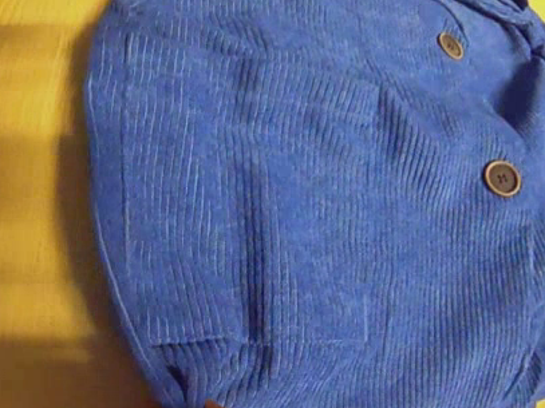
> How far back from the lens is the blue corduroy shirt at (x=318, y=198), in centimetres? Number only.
18.7
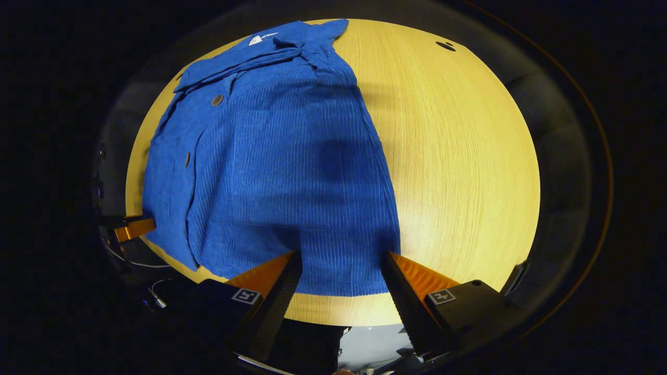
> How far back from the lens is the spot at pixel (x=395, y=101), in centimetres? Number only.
16.2
